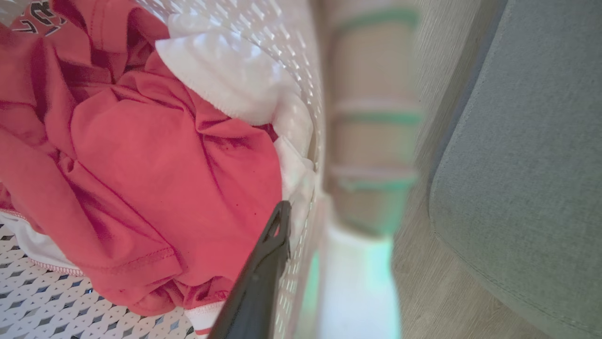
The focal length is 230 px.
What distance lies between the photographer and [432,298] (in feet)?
1.217

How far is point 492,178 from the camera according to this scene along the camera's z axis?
216 millimetres

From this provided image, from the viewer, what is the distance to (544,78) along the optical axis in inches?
7.87

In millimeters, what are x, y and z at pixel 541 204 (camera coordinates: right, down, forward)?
(183, 27, 170)

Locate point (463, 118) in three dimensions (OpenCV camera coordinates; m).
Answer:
(0.202, -0.061, 0.283)

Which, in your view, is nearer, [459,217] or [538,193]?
[538,193]

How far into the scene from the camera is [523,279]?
0.168 meters

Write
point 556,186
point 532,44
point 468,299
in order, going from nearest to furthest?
point 556,186 → point 532,44 → point 468,299

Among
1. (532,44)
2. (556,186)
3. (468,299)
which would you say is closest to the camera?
(556,186)

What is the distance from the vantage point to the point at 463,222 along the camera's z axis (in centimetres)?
22.9

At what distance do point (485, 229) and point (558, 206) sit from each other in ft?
0.187

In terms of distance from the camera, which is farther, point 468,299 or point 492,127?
point 468,299

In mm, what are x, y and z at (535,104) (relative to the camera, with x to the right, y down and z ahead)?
(211, -58, 201)

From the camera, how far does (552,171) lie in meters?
0.169

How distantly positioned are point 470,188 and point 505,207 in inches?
1.72

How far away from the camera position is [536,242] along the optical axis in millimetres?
166

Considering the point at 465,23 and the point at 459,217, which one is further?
the point at 465,23

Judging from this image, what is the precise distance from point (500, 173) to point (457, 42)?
0.290m

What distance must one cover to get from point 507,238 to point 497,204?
3.0cm

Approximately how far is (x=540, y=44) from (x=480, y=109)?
7.7cm

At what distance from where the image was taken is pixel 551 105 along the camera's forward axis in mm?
187

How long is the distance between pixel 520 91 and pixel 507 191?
0.105 m

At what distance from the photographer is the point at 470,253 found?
0.213m
